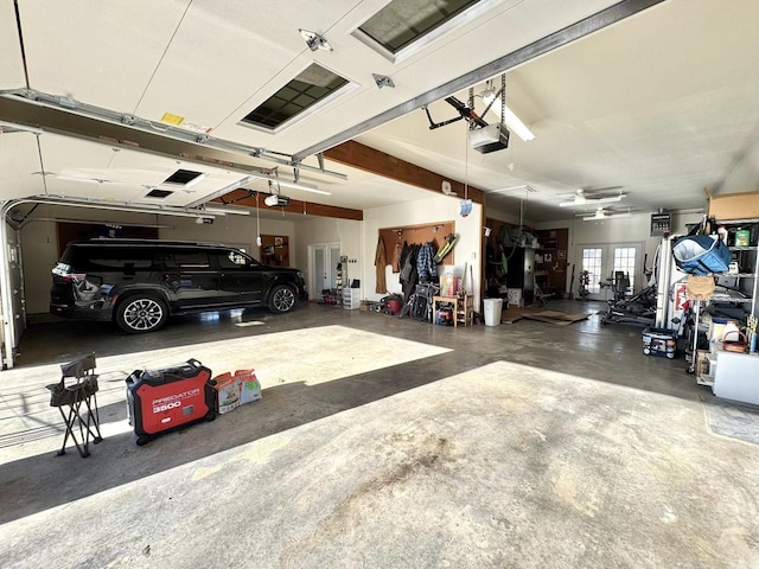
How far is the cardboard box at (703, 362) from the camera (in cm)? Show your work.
Edges: (700, 350), (699, 377)
Actual size ≈ 29.8 cm
Size in the image = √((700 - 699)² + (377 - 350)²) = 27 px
Focal length ≈ 310 px
Distance = focal length × actual size / size in the image = 310 × 29.8 / 27 = 342.1 cm
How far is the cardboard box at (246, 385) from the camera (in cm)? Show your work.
Edges: (245, 369), (251, 402)
Actual size ≈ 31.3 cm
Size in the image = √((251 - 245)² + (402 - 369)²) = 34 px
Distance = focal length × actual size / size in the image = 310 × 31.3 / 34 = 285.4 cm
